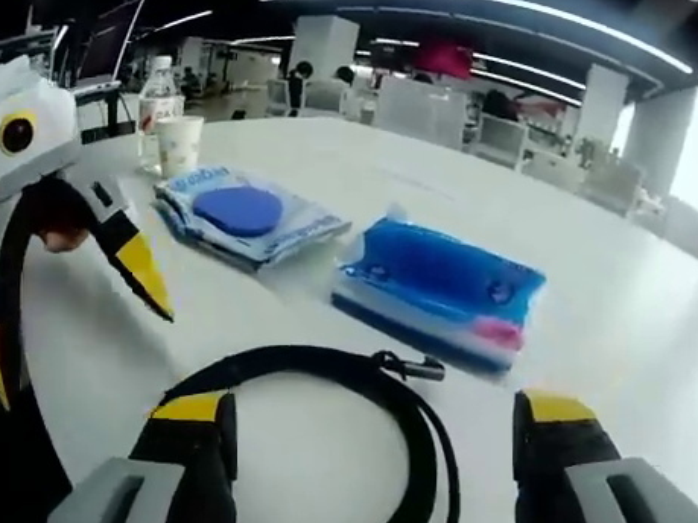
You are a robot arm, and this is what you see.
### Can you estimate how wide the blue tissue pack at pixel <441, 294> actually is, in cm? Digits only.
7.7

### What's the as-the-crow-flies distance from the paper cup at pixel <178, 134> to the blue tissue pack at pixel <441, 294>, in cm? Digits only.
37.9

